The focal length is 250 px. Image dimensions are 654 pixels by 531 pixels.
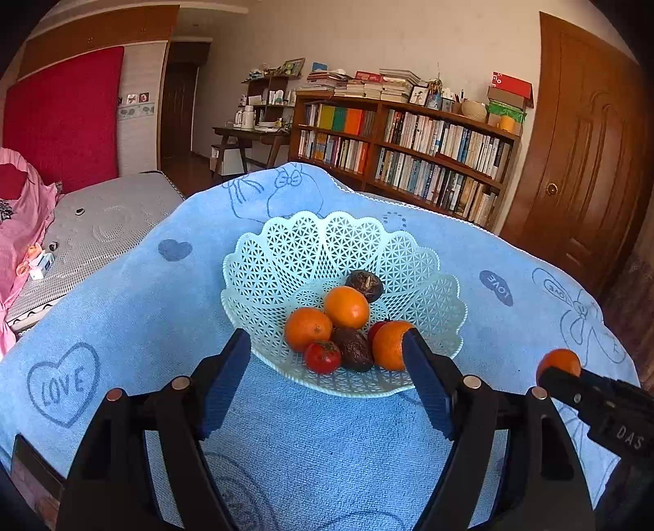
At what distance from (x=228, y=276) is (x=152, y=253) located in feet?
0.293

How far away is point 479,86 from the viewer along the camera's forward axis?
0.884 m

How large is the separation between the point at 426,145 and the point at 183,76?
5081 millimetres

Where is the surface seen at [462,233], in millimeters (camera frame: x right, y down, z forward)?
(262, -65, 424)

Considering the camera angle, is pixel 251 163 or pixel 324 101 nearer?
pixel 324 101

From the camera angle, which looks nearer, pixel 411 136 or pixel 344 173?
pixel 411 136

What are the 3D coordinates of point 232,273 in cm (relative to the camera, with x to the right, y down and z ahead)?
(-7.8, 0.4, 20.4)

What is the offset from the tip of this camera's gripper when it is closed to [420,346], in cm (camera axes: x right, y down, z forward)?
(4.1, -0.2, -3.4)

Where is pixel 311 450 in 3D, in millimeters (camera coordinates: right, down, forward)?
(-9, 121, 135)

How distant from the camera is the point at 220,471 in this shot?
0.110m

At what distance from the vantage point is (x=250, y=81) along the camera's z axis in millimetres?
2169

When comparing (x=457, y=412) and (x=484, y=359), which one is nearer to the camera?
(x=457, y=412)

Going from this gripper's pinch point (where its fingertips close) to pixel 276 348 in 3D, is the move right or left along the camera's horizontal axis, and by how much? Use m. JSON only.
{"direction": "left", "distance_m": 0.037}

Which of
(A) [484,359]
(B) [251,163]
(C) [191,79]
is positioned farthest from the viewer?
(C) [191,79]

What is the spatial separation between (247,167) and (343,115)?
170.6cm

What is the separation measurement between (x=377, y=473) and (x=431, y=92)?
5.099 ft

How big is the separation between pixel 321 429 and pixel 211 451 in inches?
3.09

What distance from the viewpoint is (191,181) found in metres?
2.636

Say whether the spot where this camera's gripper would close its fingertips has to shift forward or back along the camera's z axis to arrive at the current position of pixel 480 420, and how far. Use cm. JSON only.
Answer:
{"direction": "back", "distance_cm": 7.8}

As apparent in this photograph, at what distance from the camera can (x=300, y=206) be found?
366 millimetres

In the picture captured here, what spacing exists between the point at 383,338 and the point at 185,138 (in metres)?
5.627

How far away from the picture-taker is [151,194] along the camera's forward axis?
1359 mm

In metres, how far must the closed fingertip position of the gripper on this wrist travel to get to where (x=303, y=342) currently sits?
0.064

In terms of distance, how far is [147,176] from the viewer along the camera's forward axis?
168.8 centimetres

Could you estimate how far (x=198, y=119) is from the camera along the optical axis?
12.543 feet

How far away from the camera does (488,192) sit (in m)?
1.044

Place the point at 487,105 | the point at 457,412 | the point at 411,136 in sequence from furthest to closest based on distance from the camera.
1. the point at 411,136
2. the point at 487,105
3. the point at 457,412
